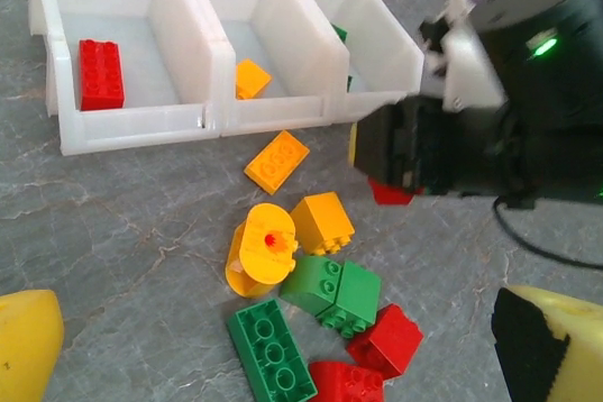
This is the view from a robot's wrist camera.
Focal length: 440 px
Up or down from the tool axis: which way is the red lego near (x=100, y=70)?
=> down
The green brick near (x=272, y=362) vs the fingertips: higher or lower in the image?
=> lower
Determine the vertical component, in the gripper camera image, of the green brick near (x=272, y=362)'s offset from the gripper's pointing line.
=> 16.8 cm down
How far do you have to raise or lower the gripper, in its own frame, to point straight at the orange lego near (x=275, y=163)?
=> 11.0 cm down
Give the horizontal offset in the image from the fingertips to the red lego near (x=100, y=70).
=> 14.3 cm left
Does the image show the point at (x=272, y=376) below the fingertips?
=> yes
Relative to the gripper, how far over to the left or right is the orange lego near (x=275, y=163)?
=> 0.1 cm right
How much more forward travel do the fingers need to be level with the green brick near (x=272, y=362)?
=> about 11.9 cm
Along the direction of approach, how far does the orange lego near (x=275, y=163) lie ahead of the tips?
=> about 27.4 cm
